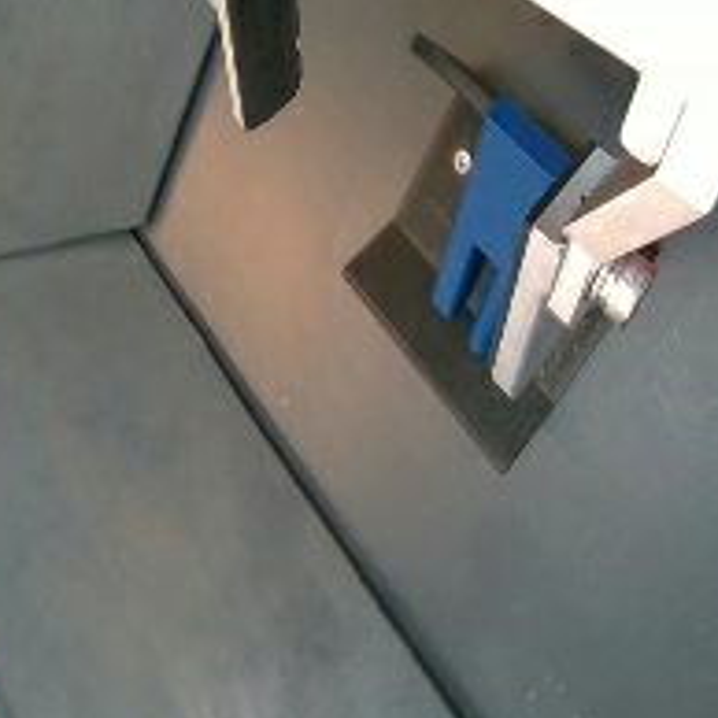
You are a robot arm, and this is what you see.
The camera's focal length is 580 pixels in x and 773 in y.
Answer this for the image: the spot at x=586, y=72 closer to the camera than the spot at x=101, y=490?
a: No
b: Yes
b
What's the z-distance of the spot at x=320, y=131 from the camera?
a: 0.18 m
b: 0.36 m
b
Given the spot at x=175, y=94 and the spot at x=542, y=405, return the one closer to the camera.
a: the spot at x=175, y=94
b: the spot at x=542, y=405
b
Give me the direct distance from the spot at x=101, y=490 to the spot at x=175, y=94.
a: 0.32 m
b: 0.09 m
c: 0.21 m
d: 0.14 m
c
I want to know how far the spot at x=471, y=31 is from the camera.
a: 0.14 m
b: 0.46 m
c: 0.31 m
d: 0.20 m
c
In this picture, how far from the camera is the spot at x=605, y=519?
a: 0.45 m
b: 0.20 m
c: 0.30 m
c
